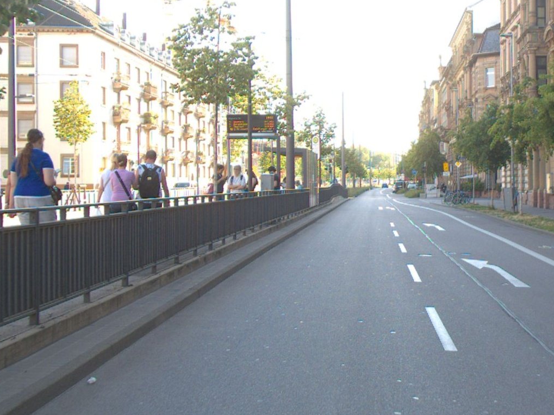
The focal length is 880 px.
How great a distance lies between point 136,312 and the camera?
9.83 m

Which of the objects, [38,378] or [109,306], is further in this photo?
[109,306]

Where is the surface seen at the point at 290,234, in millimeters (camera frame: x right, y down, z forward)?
(389, 716, 24548)

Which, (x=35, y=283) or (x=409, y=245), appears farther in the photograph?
(x=409, y=245)

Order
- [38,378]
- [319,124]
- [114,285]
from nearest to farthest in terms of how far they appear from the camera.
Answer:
1. [38,378]
2. [114,285]
3. [319,124]

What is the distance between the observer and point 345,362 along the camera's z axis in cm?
766

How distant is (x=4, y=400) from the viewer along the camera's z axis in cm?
597

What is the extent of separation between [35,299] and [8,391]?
1550mm

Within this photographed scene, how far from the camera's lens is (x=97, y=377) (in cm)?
699

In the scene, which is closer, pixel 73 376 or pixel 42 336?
pixel 73 376

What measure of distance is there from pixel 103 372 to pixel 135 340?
123cm

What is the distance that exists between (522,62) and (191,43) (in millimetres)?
34532

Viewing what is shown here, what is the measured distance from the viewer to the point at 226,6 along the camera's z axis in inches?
818

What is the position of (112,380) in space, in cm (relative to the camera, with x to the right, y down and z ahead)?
(-126, 127, 702)

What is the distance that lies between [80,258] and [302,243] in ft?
44.8

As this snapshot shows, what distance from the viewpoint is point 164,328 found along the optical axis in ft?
30.8

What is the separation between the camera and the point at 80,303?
913 cm

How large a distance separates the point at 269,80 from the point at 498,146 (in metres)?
20.9

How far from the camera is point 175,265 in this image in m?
13.1

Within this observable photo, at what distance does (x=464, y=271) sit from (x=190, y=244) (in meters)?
5.01

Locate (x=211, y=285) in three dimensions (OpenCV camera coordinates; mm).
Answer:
(-915, 1050, 12694)

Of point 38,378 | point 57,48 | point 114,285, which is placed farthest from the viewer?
point 57,48

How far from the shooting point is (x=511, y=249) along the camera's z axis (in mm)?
21299
